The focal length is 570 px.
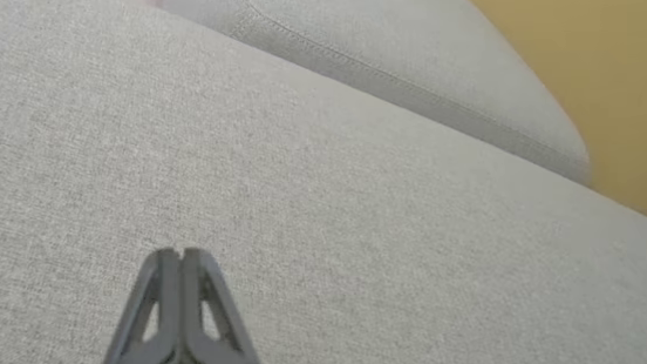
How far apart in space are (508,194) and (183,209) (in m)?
0.273

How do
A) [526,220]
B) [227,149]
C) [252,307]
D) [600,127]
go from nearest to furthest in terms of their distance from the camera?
[252,307], [227,149], [526,220], [600,127]

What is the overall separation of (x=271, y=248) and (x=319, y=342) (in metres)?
0.047

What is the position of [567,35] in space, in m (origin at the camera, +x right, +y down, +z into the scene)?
(0.390, -0.239, 1.075)

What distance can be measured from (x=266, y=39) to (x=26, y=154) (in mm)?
467

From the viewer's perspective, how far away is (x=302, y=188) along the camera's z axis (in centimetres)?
30.3

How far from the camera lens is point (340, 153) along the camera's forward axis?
0.356 m

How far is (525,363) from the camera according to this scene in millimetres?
292

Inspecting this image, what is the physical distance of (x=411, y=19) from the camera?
802mm

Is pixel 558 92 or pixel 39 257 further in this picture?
pixel 558 92

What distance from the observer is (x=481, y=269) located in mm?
335

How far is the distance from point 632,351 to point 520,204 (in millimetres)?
118

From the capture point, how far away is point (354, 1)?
74.8 centimetres

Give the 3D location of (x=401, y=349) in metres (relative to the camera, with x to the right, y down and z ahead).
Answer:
(0.032, 0.071, 0.253)

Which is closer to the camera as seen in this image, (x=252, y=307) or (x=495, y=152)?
(x=252, y=307)

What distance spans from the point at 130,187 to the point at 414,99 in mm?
534

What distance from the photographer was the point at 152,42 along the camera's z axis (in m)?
0.358

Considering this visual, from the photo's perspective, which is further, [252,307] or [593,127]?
[593,127]

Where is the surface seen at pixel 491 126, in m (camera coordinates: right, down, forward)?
(0.197, -0.066, 0.772)

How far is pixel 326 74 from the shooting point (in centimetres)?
68.8

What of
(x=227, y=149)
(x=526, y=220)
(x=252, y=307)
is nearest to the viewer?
(x=252, y=307)

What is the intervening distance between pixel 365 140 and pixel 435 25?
1.603 feet

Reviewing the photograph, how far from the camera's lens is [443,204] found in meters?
0.370
